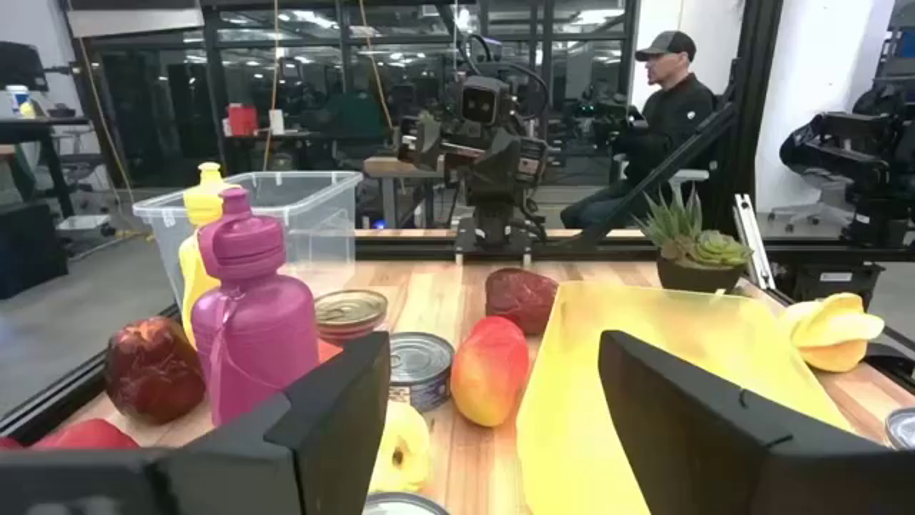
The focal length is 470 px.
(1) If the hand sits mid-frame, which side of it, left or right, has less room to spare because of the yellow squeeze bottle located at <202, 195>?
Solution: Left.
(2) If this image were rotated 180 degrees, which side of the yellow squeeze bottle located at <202, 195> would the gripper be on, right or left?
Solution: Left.
